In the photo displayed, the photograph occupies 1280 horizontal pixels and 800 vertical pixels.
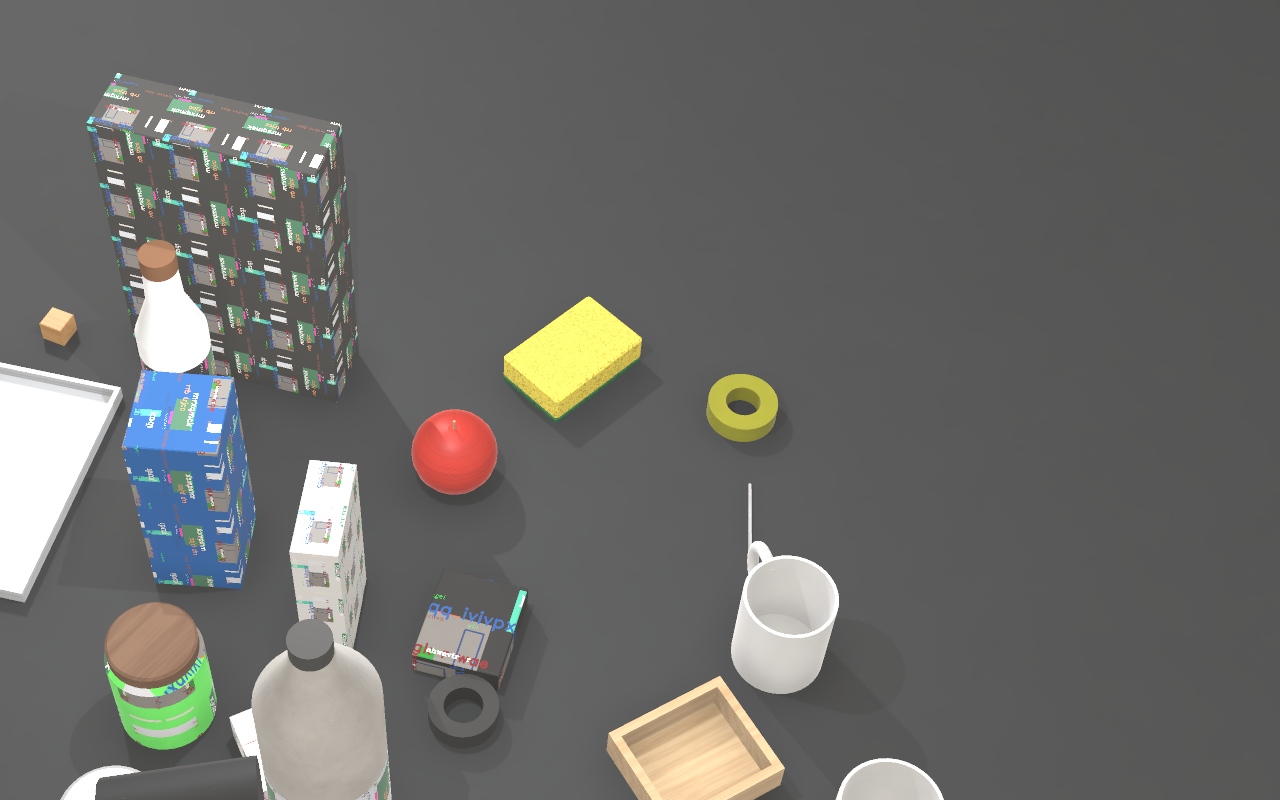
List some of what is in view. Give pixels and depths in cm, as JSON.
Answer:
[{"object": "jar", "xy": [160, 675], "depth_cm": 141.5}, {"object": "cube", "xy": [58, 326], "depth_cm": 172.4}]

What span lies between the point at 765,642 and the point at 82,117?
916 mm

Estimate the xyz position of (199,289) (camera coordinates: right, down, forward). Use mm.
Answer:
(-382, -96, 1639)

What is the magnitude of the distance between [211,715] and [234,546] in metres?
0.138

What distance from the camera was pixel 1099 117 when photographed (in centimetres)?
202.3

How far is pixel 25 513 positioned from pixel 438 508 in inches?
13.86

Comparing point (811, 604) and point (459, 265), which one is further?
point (459, 265)

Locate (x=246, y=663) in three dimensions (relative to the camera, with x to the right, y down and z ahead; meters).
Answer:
(-0.323, 0.216, 1.552)

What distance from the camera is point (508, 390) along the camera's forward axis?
5.718 feet

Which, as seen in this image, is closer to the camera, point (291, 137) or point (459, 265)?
point (291, 137)

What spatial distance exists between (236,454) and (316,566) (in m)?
0.144

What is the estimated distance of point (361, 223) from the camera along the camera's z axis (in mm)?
1857

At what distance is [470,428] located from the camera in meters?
1.630

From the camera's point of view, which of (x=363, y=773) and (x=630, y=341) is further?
(x=630, y=341)

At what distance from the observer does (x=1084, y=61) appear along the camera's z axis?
6.813 feet

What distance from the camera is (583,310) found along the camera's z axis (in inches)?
69.46

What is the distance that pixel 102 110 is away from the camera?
1.515 metres

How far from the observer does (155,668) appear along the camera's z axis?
1.418 metres
